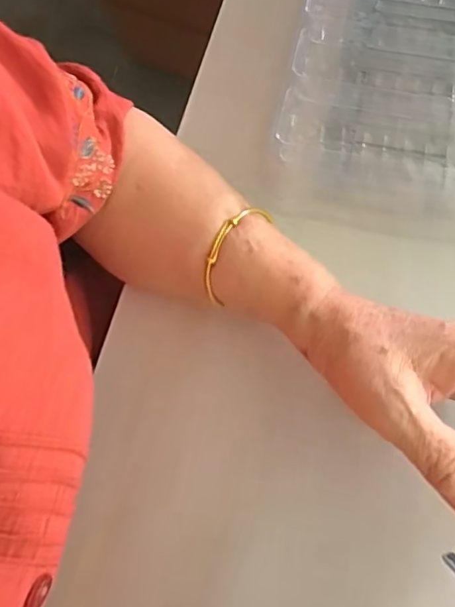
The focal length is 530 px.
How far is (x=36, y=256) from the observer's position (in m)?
0.267

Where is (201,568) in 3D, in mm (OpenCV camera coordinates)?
(-8, 139, 364)

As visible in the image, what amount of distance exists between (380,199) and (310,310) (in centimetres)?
12.4

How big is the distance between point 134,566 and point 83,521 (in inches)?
1.53

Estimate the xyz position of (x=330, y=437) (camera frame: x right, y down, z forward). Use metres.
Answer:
(0.072, 0.081, 0.379)

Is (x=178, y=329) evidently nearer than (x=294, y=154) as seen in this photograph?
No

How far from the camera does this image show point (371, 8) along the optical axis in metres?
0.351

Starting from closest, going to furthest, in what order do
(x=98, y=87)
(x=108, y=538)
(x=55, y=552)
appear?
(x=55, y=552) < (x=98, y=87) < (x=108, y=538)

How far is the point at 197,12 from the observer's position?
0.917 m

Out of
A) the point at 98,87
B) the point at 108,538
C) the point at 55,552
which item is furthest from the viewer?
the point at 108,538

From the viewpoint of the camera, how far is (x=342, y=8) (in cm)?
35.6

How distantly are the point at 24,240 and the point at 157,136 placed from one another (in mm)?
134

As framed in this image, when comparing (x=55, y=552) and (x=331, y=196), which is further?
(x=331, y=196)

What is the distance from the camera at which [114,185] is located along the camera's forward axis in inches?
13.75

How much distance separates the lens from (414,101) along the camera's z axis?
0.338 m

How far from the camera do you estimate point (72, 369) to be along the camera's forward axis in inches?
10.92

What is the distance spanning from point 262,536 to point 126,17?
39.97 inches

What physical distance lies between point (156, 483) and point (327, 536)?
0.108m

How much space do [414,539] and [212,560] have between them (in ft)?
0.384

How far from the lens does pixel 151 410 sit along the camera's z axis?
15.64 inches

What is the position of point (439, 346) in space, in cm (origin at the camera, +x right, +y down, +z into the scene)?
(10.8, 2.0, 26.7)

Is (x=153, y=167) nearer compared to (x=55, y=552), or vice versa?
(x=55, y=552)

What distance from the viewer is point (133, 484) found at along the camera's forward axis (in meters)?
0.383
